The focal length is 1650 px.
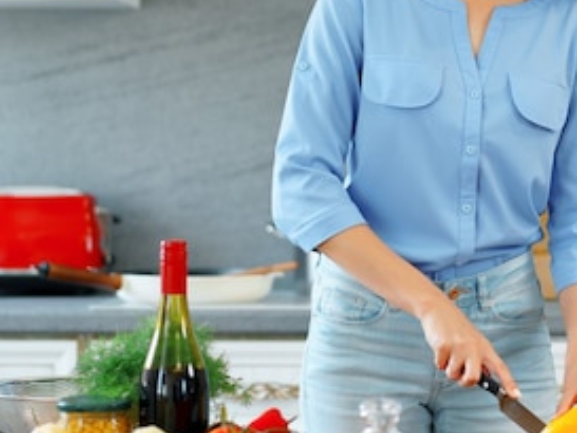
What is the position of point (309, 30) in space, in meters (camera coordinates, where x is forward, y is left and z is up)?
(2.04, -0.03, 0.23)

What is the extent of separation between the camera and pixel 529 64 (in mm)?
2045

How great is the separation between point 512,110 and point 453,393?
1.18 ft

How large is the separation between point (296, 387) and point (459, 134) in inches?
46.5

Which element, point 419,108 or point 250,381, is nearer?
point 419,108

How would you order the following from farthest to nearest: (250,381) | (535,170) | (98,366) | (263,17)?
1. (263,17)
2. (250,381)
3. (535,170)
4. (98,366)

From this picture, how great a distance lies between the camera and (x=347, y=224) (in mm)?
1928

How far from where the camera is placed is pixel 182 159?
3.79 meters

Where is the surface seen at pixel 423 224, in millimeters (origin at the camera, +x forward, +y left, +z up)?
(2038, -167, -11)

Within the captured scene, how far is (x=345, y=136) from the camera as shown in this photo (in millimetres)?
2030

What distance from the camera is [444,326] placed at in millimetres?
1801

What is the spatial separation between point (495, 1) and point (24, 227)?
5.51 feet

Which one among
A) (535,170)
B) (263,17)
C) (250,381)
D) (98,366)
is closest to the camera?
(98,366)

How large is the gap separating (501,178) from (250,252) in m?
1.75

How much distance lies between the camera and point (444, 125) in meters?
2.02

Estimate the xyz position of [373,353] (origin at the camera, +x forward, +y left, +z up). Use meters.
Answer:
(2.01, -0.10, -0.17)

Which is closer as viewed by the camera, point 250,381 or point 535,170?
point 535,170

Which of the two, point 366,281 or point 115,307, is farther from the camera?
point 115,307

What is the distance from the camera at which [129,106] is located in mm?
3793

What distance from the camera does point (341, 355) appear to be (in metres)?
2.02

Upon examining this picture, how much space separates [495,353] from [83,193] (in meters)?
2.07

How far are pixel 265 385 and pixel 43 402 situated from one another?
1.47m

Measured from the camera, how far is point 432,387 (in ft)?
6.57
